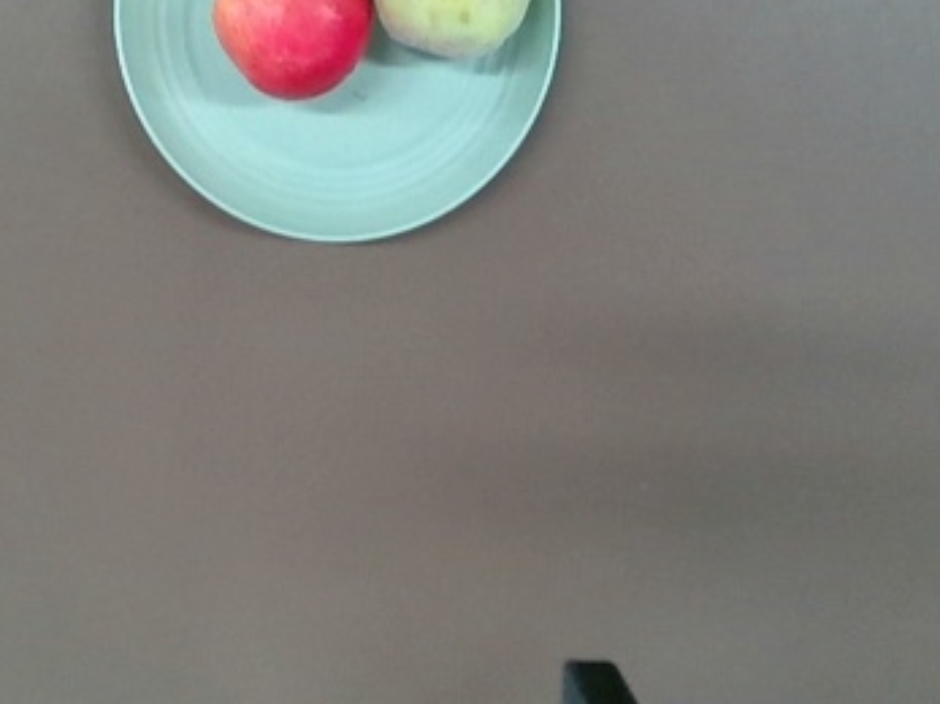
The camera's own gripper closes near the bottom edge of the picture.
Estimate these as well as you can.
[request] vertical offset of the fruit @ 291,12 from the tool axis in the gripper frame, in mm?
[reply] 154 millimeters up.
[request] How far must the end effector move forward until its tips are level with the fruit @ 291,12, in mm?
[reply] 329 millimeters.
